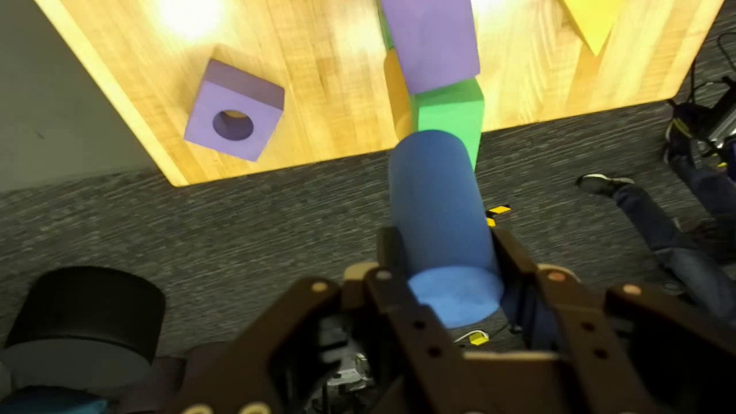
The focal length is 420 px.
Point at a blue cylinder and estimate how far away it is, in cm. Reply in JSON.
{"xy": [440, 200], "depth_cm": 16.0}
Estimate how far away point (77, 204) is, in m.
2.187
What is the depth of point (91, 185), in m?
2.086
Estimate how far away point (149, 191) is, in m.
2.140
